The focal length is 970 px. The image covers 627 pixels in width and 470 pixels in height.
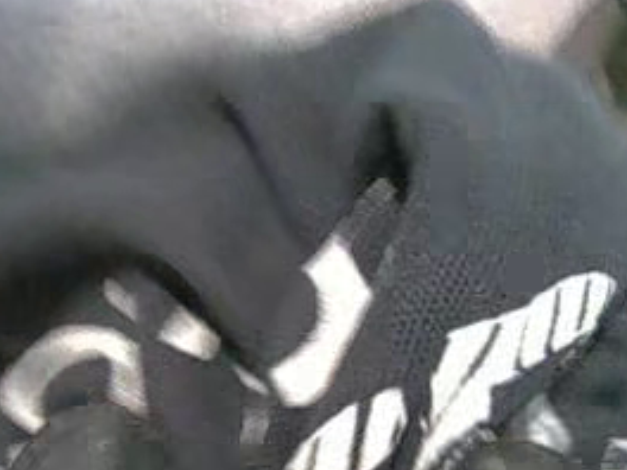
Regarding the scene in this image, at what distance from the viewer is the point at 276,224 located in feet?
0.358

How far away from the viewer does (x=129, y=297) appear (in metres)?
0.107

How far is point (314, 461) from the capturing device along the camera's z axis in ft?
0.321

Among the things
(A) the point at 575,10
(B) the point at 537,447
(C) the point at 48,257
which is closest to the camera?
(B) the point at 537,447

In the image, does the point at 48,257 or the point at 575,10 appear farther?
the point at 575,10

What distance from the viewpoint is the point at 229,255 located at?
4.14 inches

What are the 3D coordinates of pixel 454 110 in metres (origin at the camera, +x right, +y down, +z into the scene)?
(0.014, -0.013, 0.105)

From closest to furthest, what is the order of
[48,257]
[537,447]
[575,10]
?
1. [537,447]
2. [48,257]
3. [575,10]

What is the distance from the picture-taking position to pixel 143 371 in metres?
0.102

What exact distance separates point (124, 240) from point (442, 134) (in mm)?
36

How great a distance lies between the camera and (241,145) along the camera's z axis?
0.117 m

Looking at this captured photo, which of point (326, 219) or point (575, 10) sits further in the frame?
point (575, 10)

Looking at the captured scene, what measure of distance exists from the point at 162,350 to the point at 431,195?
0.107ft

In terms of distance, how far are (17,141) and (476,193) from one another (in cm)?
14.0

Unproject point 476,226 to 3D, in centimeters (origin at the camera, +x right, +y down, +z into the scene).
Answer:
(1.7, -0.1, 10.5)

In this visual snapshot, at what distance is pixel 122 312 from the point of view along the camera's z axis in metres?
0.106

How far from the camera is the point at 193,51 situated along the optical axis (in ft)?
0.732

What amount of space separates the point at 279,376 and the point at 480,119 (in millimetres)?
34

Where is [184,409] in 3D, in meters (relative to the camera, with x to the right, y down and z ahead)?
(-0.014, 0.018, 0.100)

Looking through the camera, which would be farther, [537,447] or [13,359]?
[13,359]

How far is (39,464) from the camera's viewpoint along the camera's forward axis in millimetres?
78

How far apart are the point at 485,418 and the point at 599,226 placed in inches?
1.07
